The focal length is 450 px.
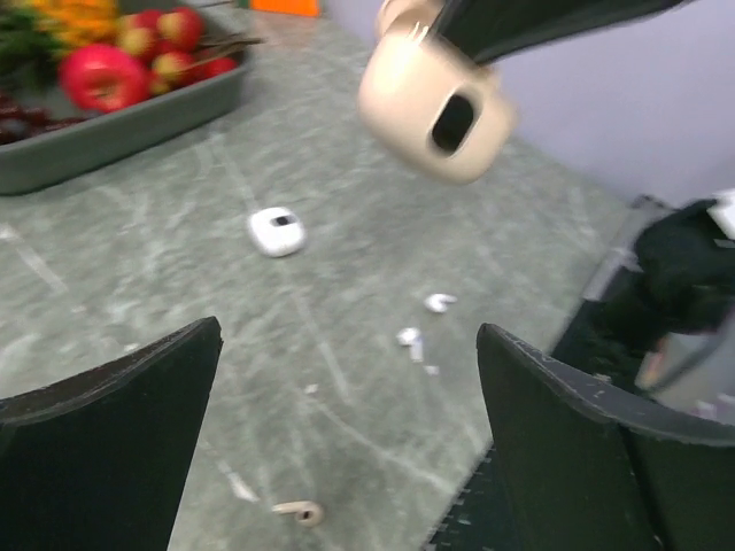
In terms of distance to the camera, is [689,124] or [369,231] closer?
[369,231]

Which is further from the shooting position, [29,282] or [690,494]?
[29,282]

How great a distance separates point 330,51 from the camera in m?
0.71

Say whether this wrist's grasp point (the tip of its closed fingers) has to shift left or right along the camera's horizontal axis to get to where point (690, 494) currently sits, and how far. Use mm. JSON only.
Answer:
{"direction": "right", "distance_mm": 45}

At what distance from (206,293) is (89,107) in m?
0.24

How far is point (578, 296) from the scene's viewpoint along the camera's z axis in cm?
48.9

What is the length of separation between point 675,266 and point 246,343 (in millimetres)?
352

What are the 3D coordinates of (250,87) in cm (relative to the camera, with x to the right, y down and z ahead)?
(-15.4, -25.5, 59.8)

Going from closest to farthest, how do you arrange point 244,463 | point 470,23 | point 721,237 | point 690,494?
point 690,494 < point 470,23 < point 244,463 < point 721,237

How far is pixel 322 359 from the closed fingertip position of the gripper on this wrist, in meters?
0.23

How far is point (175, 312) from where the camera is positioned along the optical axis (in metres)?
0.37

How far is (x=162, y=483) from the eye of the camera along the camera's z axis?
107mm

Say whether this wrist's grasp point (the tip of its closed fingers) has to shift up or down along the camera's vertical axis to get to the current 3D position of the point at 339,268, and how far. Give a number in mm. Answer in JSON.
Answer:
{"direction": "up", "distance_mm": 28}

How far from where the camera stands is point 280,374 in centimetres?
35.7

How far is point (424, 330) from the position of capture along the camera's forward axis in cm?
41.5

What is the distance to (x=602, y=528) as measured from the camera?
72 millimetres

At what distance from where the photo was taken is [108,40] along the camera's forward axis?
501 millimetres

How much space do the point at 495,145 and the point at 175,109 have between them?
42.3cm

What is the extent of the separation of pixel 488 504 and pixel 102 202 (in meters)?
0.43

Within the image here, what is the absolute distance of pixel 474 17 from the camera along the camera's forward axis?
14.2 cm

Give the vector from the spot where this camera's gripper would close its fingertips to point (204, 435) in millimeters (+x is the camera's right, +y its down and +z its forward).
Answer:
(-108, 94, 167)

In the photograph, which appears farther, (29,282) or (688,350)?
(688,350)

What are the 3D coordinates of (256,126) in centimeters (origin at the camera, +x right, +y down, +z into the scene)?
(-13.4, -18.6, 54.9)

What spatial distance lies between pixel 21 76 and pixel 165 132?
16.0 centimetres

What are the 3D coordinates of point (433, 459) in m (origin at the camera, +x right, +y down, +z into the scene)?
(0.052, 0.138, 0.342)

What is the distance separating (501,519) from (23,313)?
39.1cm

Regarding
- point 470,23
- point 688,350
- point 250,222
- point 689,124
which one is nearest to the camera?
point 470,23
